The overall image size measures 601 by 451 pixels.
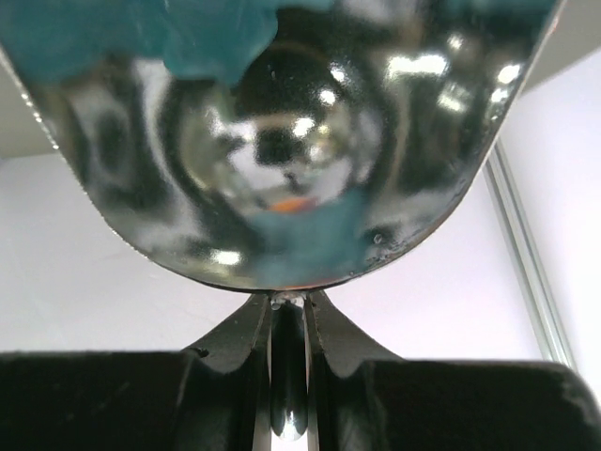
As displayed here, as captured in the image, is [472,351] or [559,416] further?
[472,351]

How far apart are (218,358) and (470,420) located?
48mm

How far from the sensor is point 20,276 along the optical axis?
1.285 ft

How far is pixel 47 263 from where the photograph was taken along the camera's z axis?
0.402m

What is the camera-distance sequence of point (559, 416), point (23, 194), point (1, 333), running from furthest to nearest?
1. point (23, 194)
2. point (1, 333)
3. point (559, 416)

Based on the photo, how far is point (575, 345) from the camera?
60.5cm

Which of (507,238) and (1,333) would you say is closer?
(1,333)

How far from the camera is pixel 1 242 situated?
39.1 centimetres

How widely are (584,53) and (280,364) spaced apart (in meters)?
0.624

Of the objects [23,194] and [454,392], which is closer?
[454,392]

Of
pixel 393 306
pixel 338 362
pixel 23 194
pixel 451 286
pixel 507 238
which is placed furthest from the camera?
pixel 507 238

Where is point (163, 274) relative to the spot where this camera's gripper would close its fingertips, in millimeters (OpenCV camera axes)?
(-159, 35, 290)

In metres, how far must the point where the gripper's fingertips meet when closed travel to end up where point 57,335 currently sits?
0.368

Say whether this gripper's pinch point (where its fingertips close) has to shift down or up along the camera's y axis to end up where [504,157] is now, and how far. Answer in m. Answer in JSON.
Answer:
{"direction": "up", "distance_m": 0.145}

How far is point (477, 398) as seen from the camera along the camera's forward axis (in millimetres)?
32

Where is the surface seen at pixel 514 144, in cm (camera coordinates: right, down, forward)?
(36.4, -14.4, 62.1)

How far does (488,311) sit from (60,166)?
2.114 feet

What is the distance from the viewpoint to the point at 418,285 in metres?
0.560

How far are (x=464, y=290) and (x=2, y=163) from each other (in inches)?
25.34

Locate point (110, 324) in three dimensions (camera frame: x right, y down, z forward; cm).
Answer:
(-21.4, 10.8, 41.1)

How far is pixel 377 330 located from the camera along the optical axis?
524 millimetres

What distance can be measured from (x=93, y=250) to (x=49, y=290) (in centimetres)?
6.1

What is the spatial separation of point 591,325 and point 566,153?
0.274m

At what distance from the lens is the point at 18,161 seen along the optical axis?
1.330 ft

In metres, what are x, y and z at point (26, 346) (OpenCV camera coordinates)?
(-0.288, 0.124, 0.382)

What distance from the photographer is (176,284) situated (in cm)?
44.2

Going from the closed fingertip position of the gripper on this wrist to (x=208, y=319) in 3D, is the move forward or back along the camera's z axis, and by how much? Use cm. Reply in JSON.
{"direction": "forward", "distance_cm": 29.8}
